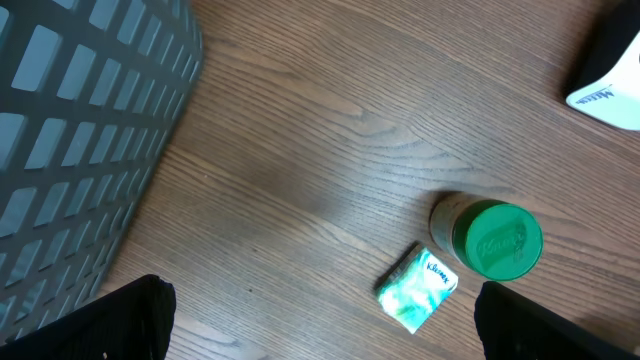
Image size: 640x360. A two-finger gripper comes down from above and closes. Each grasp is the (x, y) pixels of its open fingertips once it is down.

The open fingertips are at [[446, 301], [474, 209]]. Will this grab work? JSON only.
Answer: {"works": false, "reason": "finger_hits_object"}

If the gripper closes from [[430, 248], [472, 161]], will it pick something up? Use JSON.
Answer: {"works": false, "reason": "slips"}

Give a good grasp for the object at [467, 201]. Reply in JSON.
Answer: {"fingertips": [[464, 276], [505, 190]]}

